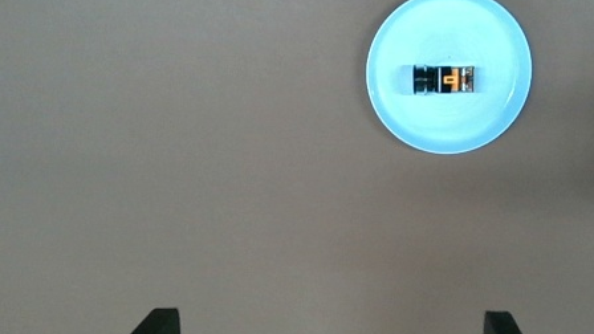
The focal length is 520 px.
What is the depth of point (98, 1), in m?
0.602
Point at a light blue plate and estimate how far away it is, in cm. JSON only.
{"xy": [444, 27], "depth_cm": 58.4}
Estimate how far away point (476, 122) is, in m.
0.605
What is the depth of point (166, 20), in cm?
60.3
